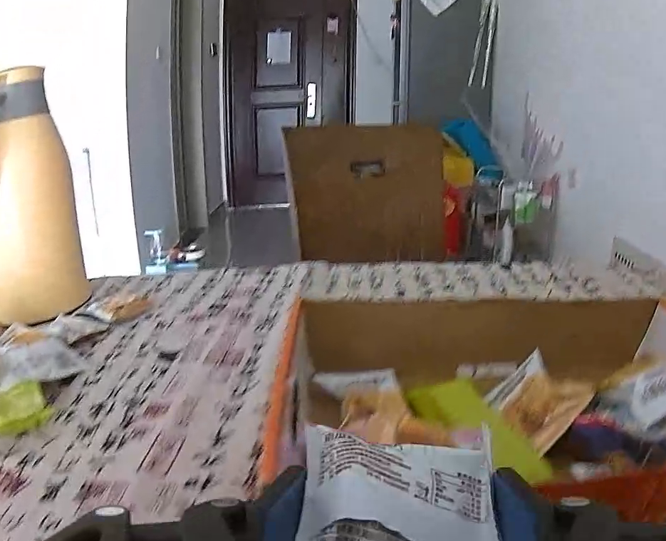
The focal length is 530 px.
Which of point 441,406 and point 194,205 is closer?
point 441,406

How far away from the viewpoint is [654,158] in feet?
4.306

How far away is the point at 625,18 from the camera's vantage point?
138.9cm

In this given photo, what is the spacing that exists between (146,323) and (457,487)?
0.501m

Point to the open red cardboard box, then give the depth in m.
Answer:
(662, 489), 0.208 m

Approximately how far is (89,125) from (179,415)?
102.23 inches

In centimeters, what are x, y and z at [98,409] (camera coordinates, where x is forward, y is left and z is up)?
(40.0, 19.7, -10.7)

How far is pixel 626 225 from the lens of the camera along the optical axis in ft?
4.866

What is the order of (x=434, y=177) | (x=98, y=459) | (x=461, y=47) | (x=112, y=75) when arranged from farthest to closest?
(x=461, y=47), (x=112, y=75), (x=434, y=177), (x=98, y=459)

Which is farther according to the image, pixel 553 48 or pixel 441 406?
pixel 553 48

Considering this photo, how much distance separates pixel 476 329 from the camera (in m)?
0.426

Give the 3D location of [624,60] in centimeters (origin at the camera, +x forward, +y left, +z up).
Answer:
(143.3, -89.5, 71.3)

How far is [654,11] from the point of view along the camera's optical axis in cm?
122.3

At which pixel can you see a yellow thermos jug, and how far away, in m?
(28, 200), 0.550 m

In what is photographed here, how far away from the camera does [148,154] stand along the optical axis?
292.1 cm

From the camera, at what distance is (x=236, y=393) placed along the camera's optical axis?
42.0 centimetres

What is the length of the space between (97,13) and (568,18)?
2.223m

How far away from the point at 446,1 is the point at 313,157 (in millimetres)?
2146

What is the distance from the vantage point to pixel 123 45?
2.417 meters

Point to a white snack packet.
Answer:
(402, 524)
